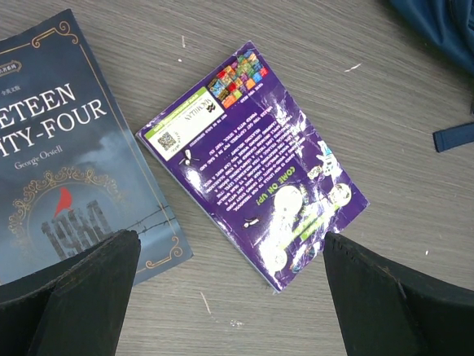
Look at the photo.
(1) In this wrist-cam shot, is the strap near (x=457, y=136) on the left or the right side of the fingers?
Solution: I'm going with right.
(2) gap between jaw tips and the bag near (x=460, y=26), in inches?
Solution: I estimate 13.5 in.
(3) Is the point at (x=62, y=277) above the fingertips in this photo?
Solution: No.
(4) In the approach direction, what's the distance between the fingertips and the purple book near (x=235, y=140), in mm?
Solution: 138 mm along the approach axis.
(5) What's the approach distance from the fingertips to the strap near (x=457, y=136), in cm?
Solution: The strap near (x=457, y=136): 22.9 cm.
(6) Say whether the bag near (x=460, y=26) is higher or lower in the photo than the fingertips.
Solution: In the photo, the bag near (x=460, y=26) appears higher than the fingertips.
